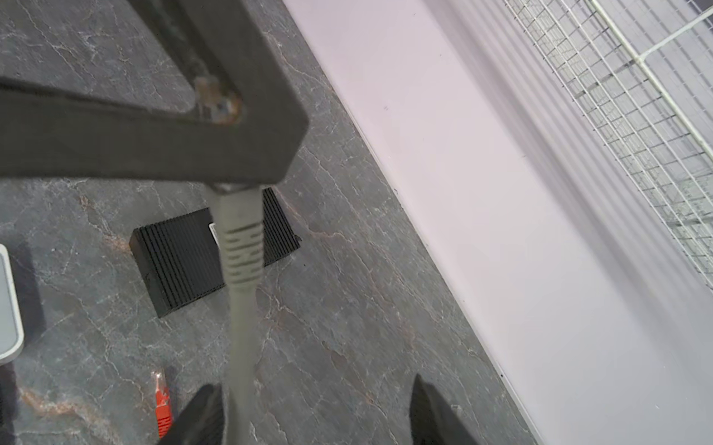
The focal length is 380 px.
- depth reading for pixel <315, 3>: 572 millimeters
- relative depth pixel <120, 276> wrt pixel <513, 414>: -238 millimeters
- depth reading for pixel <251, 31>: 59 millimeters
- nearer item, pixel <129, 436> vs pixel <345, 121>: pixel <129, 436>
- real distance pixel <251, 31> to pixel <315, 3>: 596 millimeters
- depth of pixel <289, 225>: 386 millimeters
